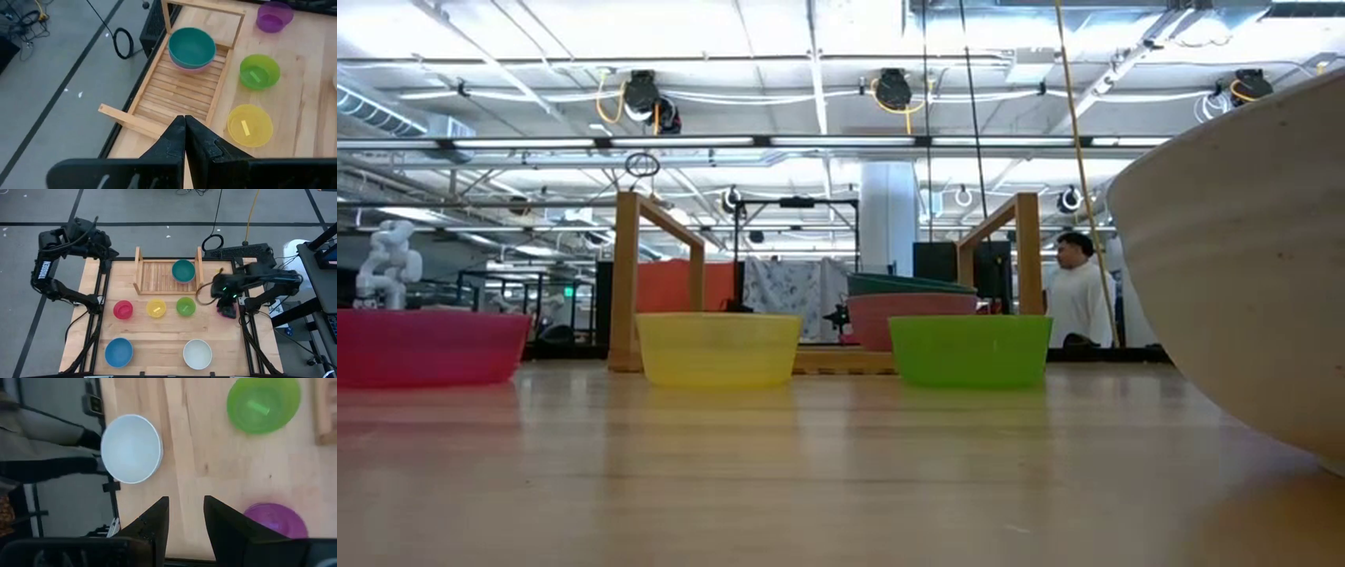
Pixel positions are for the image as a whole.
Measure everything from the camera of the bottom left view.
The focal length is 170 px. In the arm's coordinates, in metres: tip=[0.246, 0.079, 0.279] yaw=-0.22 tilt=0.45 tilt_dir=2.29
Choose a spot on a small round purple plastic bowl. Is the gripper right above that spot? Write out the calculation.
Small round purple plastic bowl: pixel (275, 520)
Going straight down, the gripper lands at: (221, 470)
Error right in the image ≈ 0.109 m
Error up in the image ≈ -0.094 m
Image right, in the arm's axes = (cos(yaw), sin(yaw)) = (cos(-0.22), sin(-0.22)) = (0.976, -0.218)
Image up, in the arm's axes = (-sin(yaw), cos(yaw)) = (0.218, 0.976)
Move = error right * image right + error up * image up = 0.109 * (0.976, -0.218) + (-0.094) * (0.218, 0.976) = (0.086, -0.116) m
Goal = tip + move = (0.246, 0.079) + (0.086, -0.116) = (0.332, -0.037) m
Distance to move = sqrt(0.086^2 + (-0.116)^2) = 0.144 m
Lined up (within 0.02 m)? 0.144 >= 0.02, so no
